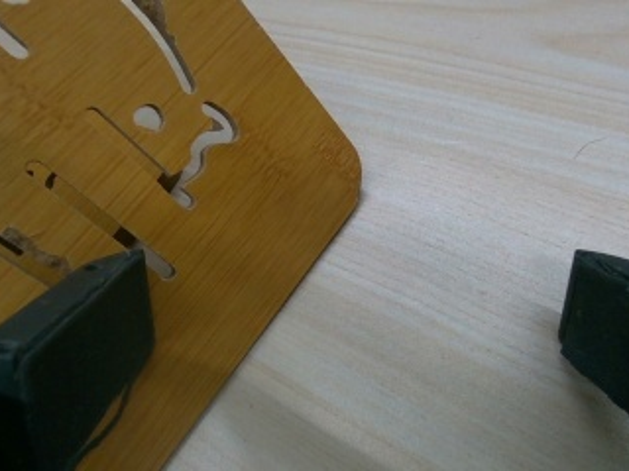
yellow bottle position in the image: Not found.
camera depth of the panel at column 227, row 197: 0.09m.
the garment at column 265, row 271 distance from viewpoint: Garment not visible.
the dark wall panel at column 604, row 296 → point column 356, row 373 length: No dark wall panel in this image.
